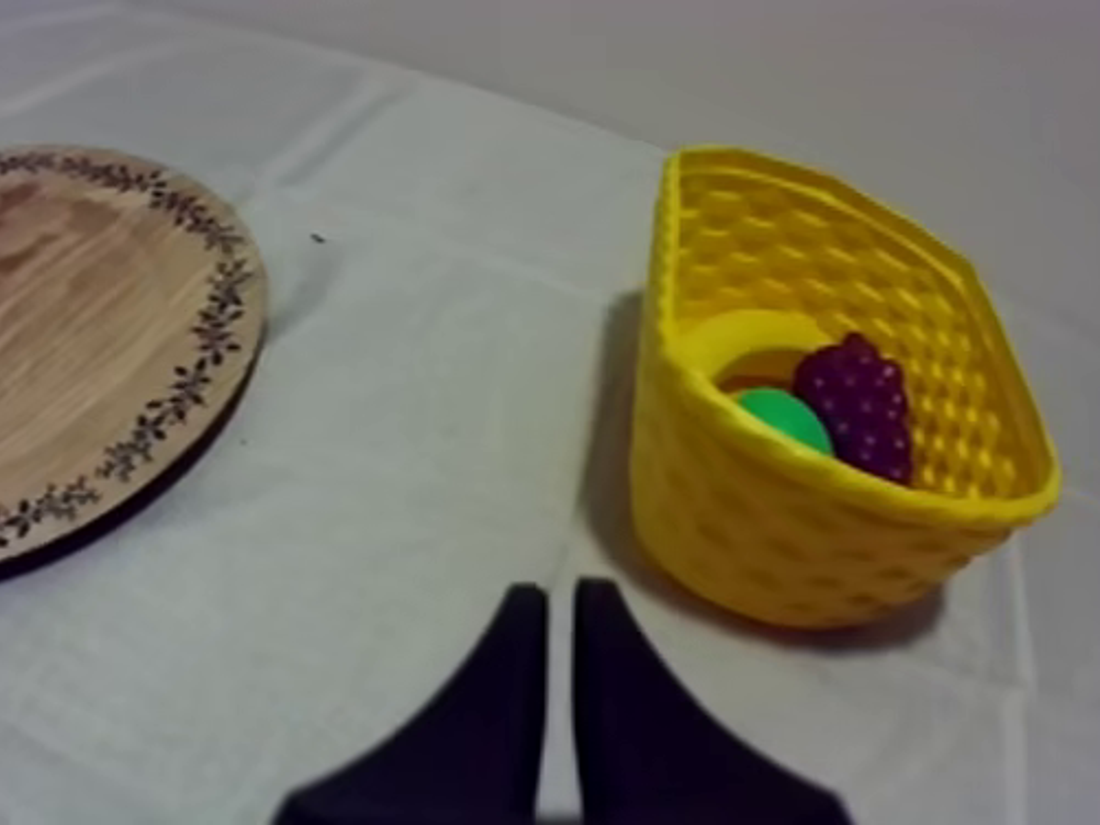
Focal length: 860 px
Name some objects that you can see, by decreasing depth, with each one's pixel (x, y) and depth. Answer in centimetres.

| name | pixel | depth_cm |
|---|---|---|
| yellow plastic basket | [756, 257] | 44.0 |
| purple grape bunch | [855, 391] | 38.5 |
| green ball | [778, 409] | 34.2 |

